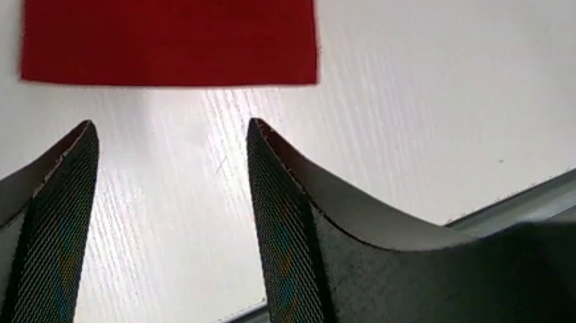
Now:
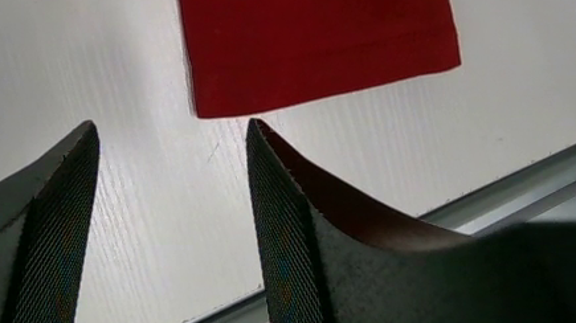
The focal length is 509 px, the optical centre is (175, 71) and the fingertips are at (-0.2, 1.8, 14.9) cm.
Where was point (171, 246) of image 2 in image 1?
[178, 257]
